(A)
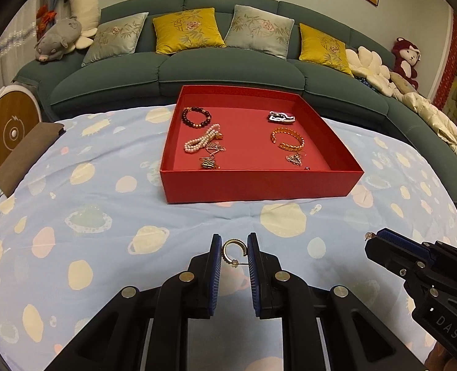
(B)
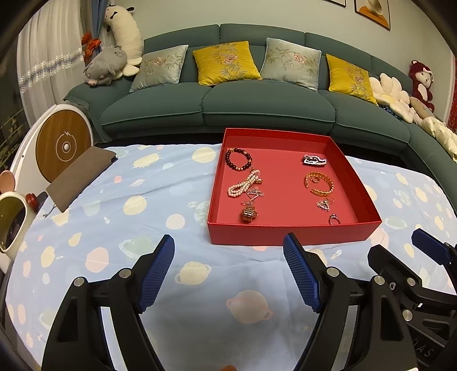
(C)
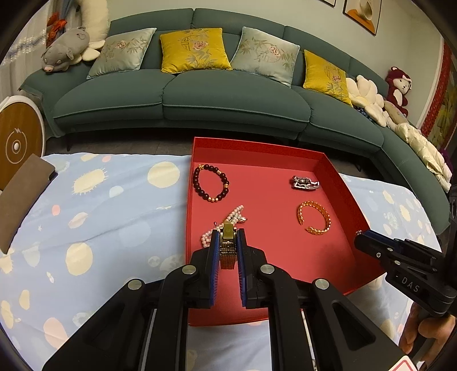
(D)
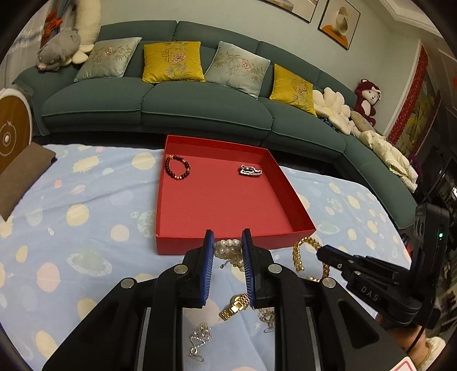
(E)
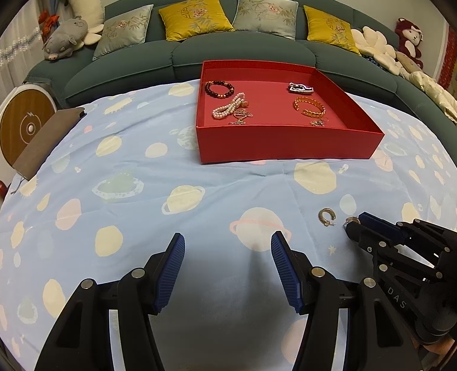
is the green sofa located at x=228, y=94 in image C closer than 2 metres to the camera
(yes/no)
Yes.
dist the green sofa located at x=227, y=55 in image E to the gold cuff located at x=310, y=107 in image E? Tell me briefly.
I get 0.617 metres.
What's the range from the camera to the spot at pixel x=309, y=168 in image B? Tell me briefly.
It's roughly 0.335 metres from the lens.
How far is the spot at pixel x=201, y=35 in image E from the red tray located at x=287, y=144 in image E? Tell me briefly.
roughly 1.030 metres
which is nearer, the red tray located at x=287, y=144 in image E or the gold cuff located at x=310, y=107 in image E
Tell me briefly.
Closer: the red tray
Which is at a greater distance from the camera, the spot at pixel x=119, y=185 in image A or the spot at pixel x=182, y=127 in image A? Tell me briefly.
It's the spot at pixel x=182, y=127 in image A.
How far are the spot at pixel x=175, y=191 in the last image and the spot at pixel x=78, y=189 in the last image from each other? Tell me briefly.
Straight line: 0.141 metres.
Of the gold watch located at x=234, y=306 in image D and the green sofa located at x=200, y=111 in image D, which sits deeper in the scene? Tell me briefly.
The green sofa is the farther one.
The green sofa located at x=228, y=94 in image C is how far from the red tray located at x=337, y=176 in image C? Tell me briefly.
0.603 metres or so.
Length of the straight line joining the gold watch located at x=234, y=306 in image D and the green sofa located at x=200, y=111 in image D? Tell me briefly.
It comes to 0.817 metres.
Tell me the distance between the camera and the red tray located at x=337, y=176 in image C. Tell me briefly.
Maybe 0.259 metres.
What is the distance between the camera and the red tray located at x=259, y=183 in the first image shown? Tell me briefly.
I'd say 0.191 metres.
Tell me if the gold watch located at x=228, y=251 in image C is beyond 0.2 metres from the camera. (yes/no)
No.
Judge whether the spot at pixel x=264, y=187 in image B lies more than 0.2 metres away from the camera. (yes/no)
Yes.
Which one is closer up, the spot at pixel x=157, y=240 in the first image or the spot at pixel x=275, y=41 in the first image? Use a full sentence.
The spot at pixel x=157, y=240 in the first image is in front.
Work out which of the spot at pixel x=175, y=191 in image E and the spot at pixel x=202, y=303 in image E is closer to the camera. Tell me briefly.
The spot at pixel x=202, y=303 in image E is closest.
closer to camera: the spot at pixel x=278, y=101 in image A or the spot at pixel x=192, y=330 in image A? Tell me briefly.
The spot at pixel x=192, y=330 in image A, I think.
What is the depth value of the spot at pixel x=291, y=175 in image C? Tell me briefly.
Somewhere near 0.306 metres.
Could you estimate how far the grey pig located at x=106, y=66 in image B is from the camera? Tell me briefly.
It's roughly 0.716 metres from the lens.
